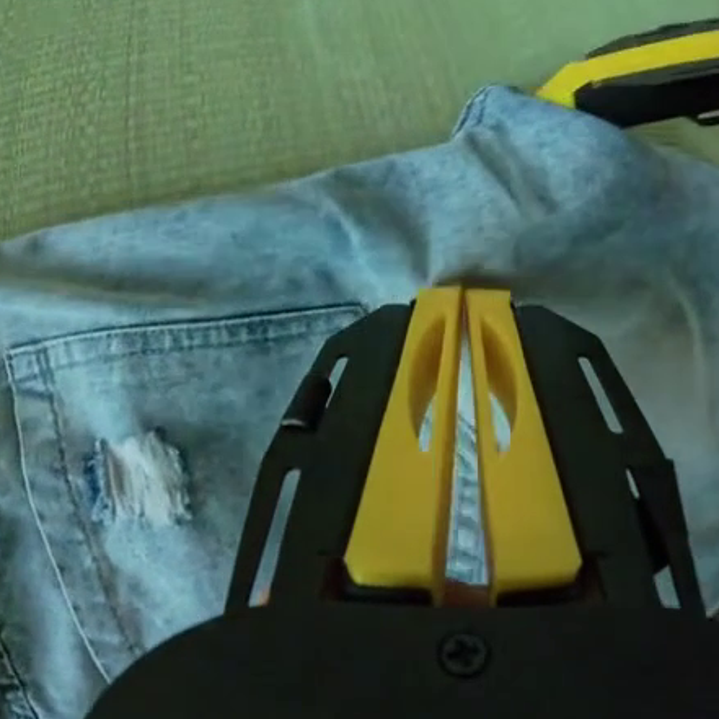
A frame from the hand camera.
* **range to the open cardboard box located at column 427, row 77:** no open cardboard box in view
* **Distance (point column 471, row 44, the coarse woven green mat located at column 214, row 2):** 203 mm
